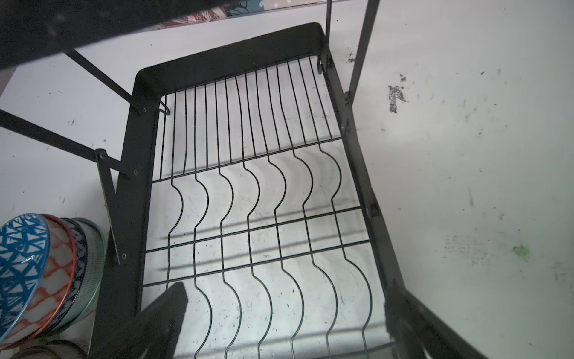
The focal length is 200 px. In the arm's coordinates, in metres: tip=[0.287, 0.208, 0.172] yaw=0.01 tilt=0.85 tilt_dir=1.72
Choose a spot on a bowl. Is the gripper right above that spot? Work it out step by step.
Bowl: pixel (54, 286)
Spot straight below the gripper: (304, 273)
Error right in the image ≈ -0.225 m
Error up in the image ≈ -0.006 m
Image right, in the arm's axes = (cos(yaw), sin(yaw)) = (cos(0.01), sin(0.01)) = (1.000, 0.010)
Image up, in the arm's axes = (-sin(yaw), cos(yaw)) = (-0.010, 1.000)
Move = error right * image right + error up * image up = -0.225 * (1.000, 0.010) + (-0.006) * (-0.010, 1.000) = (-0.225, -0.008) m
New position = tip + move = (0.287, 0.208) + (-0.225, -0.008) = (0.062, 0.200) m
Length of the move = sqrt((-0.225)^2 + (-0.008)^2) = 0.225 m
Lined up (within 0.02 m)? 0.225 >= 0.02, so no
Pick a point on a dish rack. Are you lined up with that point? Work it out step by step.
Dish rack: pixel (244, 212)
Spot straight below the gripper: (304, 273)
Error right in the image ≈ -0.075 m
Error up in the image ≈ 0.069 m
Image right, in the arm's axes = (cos(yaw), sin(yaw)) = (cos(0.01), sin(0.01)) = (1.000, 0.010)
Image up, in the arm's axes = (-sin(yaw), cos(yaw)) = (-0.010, 1.000)
Move = error right * image right + error up * image up = -0.075 * (1.000, 0.010) + 0.069 * (-0.010, 1.000) = (-0.076, 0.068) m
New position = tip + move = (0.287, 0.208) + (-0.076, 0.068) = (0.211, 0.276) m
Length of the move = sqrt((-0.076)^2 + 0.068^2) = 0.102 m
Lined up (within 0.02 m)? 0.102 >= 0.02, so no
